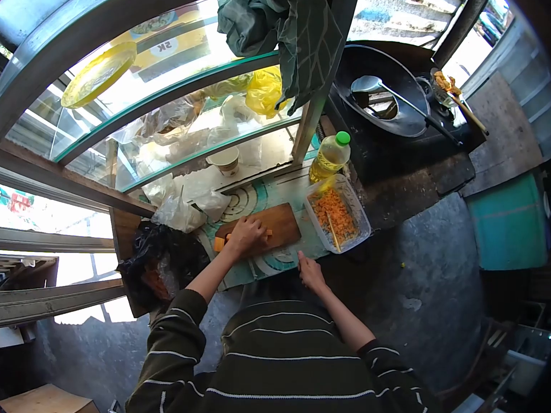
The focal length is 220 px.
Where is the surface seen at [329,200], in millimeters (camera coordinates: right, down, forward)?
(160, -18, 648)

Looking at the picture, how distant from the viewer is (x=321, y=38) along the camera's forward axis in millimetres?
184

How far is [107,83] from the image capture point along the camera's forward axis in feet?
0.773

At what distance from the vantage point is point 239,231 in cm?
54.3

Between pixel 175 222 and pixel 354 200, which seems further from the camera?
pixel 354 200

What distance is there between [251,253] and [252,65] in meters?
0.483

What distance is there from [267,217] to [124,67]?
498 millimetres

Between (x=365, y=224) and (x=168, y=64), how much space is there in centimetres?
65.5

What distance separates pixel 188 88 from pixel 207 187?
1.100ft

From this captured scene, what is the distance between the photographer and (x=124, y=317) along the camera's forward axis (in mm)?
1189

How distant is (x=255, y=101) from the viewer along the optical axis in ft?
1.436

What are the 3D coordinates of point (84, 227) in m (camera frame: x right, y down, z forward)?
(-1.555, 0.160, 1.309)

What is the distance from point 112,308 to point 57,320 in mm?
894

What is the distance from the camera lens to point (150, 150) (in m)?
0.620

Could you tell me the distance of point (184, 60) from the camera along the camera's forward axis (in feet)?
1.365

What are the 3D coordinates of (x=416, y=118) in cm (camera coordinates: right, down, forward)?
(46.4, -27.9, 56.2)

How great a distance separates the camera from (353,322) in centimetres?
39.3

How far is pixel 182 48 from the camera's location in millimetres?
389

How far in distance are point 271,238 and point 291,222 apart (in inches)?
2.89
